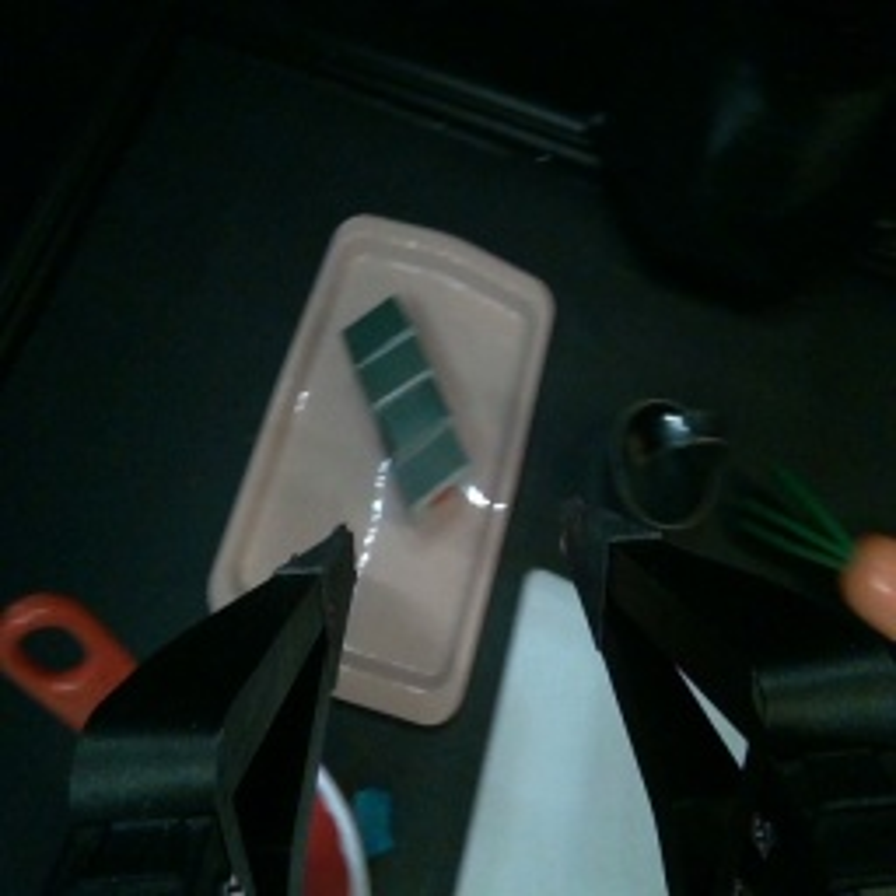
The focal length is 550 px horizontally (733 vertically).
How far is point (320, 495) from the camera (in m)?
0.332
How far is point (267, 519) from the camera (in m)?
0.329
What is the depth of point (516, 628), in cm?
31.1
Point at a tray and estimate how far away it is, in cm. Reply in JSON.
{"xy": [320, 463], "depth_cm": 33.7}
